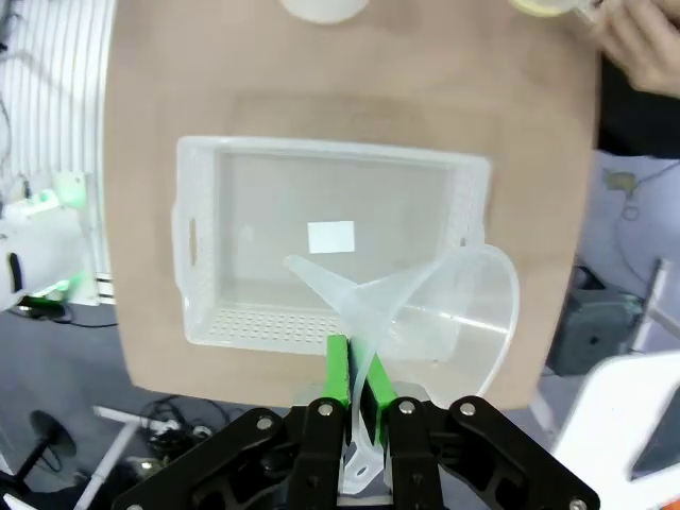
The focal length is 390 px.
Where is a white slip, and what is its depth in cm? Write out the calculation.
Pixel: (330, 235)
Opposite edges: (308, 237), (354, 237)
Size in pixels = 354 - 308 = 46 px
Physical size ≈ 5.1 cm
Depth = focal length · physical size / size in pixels = 390 · 5.1 / 46 = 43.2 cm
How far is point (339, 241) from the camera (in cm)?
43.2
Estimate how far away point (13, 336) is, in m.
1.475
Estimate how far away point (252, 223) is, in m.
0.424
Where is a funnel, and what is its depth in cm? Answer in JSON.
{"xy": [445, 307], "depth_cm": 18.1}
